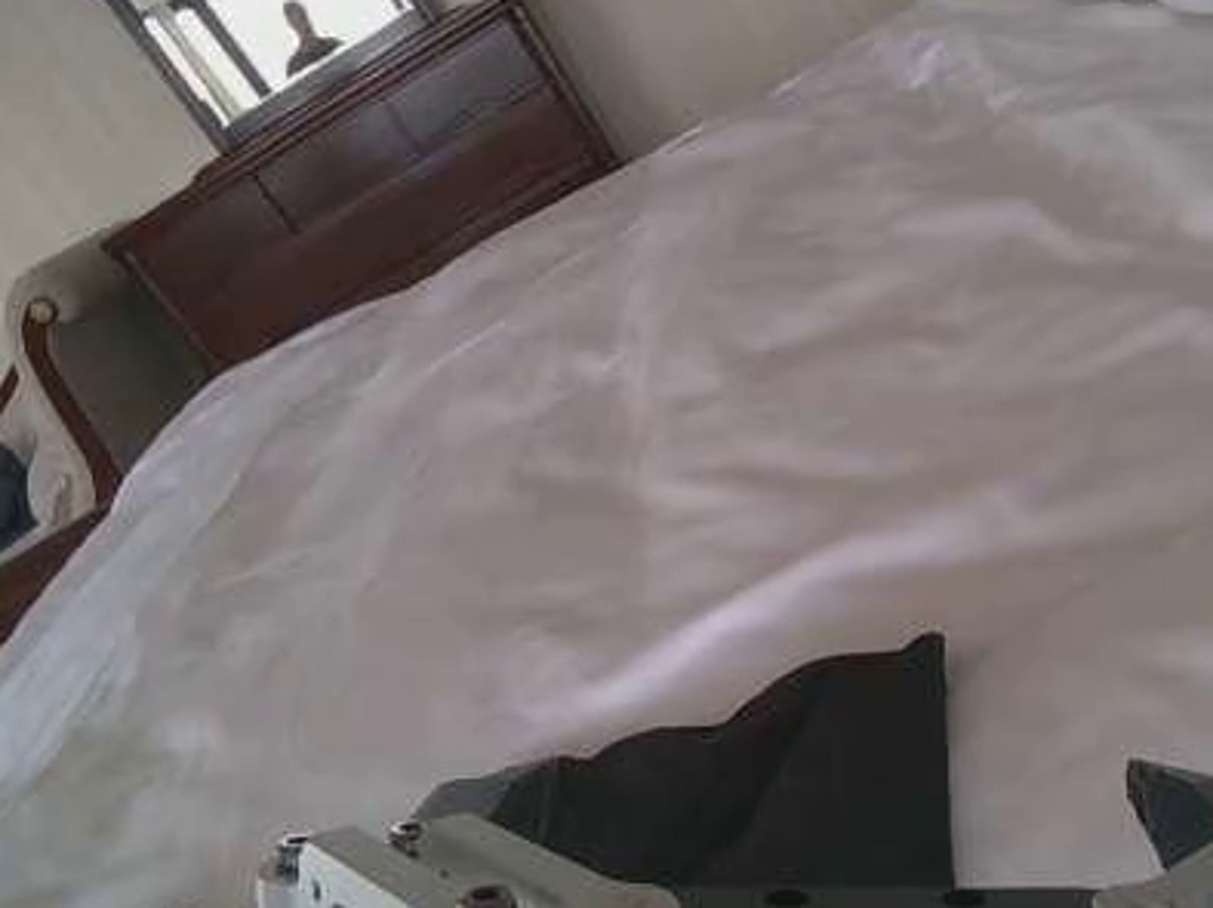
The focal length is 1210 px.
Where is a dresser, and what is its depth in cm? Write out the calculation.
Location: (463, 130)
Endpoints: (160, 302), (561, 73)
Apparent size = sqrt((561 - 160)^2 + (302 - 73)^2) = 462 px
Actual size ≈ 112.0 cm
Depth = focal length * actual size / apparent size = 1210 * 112.0 / 462 = 293.3 cm
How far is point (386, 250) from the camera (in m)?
2.938
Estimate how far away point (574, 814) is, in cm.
42.3
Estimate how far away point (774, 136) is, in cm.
116.7
